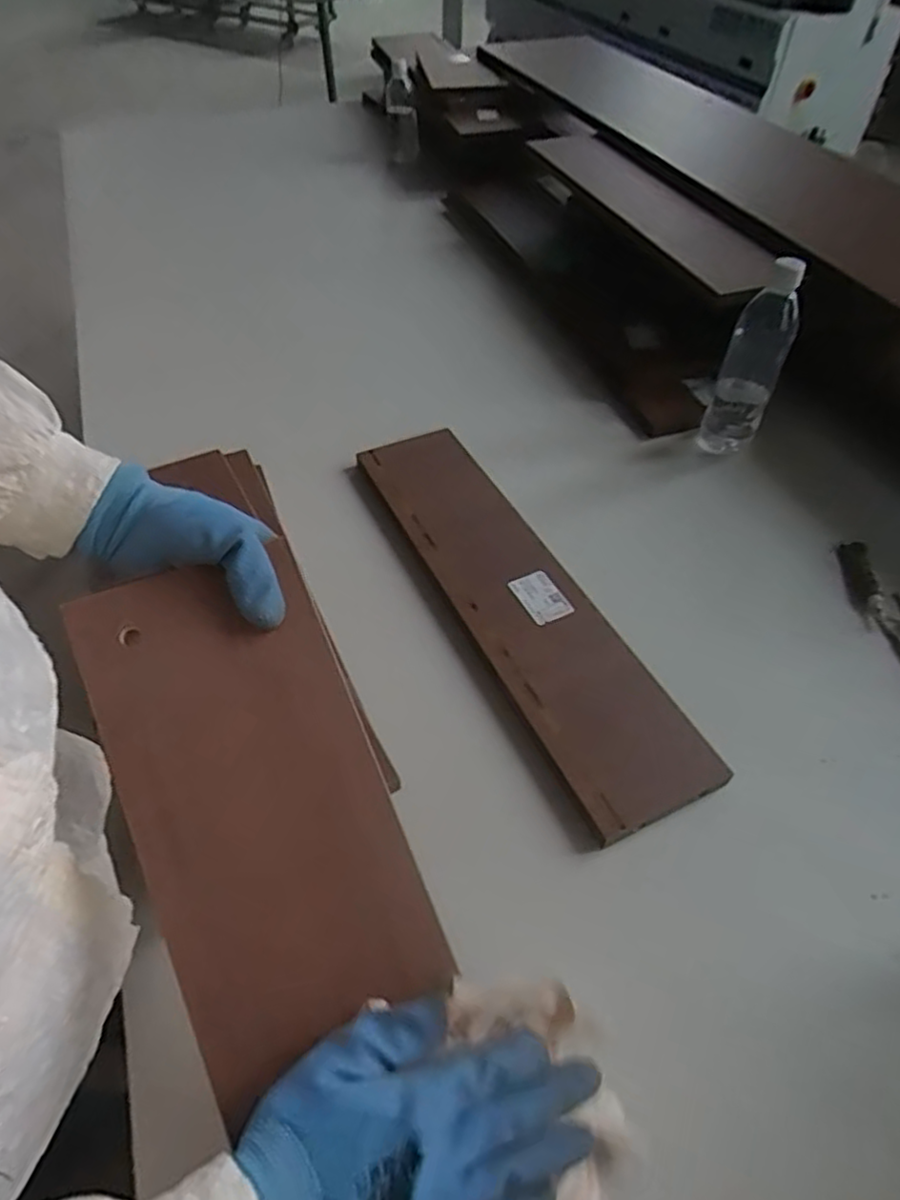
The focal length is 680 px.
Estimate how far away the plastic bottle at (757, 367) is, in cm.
78.4
